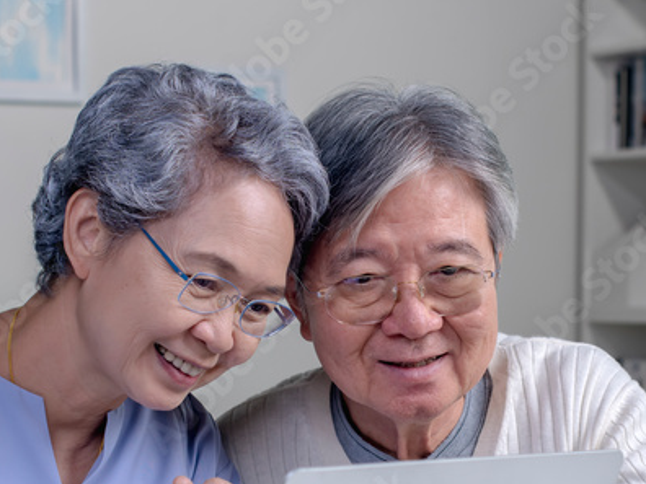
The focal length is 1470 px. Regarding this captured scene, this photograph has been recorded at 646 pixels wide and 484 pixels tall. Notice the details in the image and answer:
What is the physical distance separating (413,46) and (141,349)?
320 centimetres

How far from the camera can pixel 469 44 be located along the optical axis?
15.1 ft

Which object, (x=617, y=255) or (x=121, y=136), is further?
(x=617, y=255)

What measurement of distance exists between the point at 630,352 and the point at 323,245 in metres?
3.17

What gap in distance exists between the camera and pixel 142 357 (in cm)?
143

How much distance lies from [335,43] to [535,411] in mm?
2809

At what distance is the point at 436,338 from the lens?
63.1 inches

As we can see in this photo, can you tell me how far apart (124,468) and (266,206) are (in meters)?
0.32

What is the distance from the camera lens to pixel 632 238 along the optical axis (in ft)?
15.1

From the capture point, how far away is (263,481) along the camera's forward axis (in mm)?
1703

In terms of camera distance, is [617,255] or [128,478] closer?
[128,478]

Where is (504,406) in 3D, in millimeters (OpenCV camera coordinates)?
(218, 197, 1745)

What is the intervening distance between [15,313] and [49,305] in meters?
0.05

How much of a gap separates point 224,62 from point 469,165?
2.76m

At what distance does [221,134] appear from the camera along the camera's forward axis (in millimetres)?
1466

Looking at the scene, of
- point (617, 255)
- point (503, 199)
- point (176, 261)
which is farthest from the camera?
point (617, 255)

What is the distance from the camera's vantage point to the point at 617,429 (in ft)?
5.49

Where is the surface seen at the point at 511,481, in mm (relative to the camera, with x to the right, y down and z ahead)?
(138, 176, 1065)

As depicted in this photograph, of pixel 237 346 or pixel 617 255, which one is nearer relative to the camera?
pixel 237 346

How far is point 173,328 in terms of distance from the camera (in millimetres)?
1417

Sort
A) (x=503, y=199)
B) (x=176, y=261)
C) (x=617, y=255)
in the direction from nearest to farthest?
1. (x=176, y=261)
2. (x=503, y=199)
3. (x=617, y=255)

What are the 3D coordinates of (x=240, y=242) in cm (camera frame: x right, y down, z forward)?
(-8, 0, 144)

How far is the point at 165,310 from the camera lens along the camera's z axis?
142cm
